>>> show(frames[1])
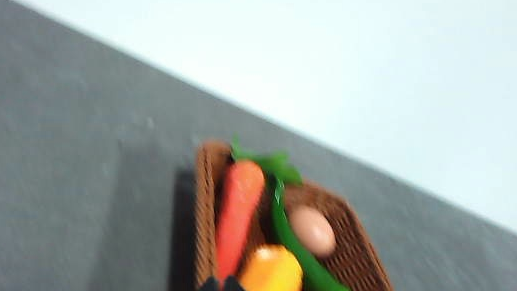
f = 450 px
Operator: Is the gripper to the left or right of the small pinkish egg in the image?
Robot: Left.
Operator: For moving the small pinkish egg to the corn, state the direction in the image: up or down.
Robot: Down.
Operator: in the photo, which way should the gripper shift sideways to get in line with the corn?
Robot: Right.
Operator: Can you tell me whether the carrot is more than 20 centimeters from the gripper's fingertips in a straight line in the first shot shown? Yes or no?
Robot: Yes.
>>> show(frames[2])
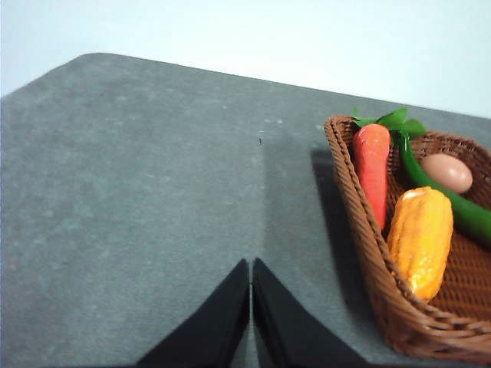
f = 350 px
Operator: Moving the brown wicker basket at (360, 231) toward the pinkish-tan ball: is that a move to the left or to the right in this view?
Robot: Right.
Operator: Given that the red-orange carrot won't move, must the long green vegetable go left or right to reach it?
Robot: Left.
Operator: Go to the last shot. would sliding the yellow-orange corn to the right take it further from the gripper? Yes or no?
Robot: Yes.
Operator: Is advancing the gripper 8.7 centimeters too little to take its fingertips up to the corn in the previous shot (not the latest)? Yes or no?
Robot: Yes.
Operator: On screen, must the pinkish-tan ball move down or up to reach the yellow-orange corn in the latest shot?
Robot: Down.
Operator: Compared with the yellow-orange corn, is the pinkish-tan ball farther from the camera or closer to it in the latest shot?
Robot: Farther.
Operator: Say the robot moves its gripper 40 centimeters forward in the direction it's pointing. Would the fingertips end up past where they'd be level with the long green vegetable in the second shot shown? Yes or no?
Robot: Yes.
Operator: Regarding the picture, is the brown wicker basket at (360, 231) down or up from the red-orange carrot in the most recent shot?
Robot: Down.
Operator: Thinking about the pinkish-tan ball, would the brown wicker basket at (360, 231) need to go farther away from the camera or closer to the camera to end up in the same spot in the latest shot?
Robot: Farther.
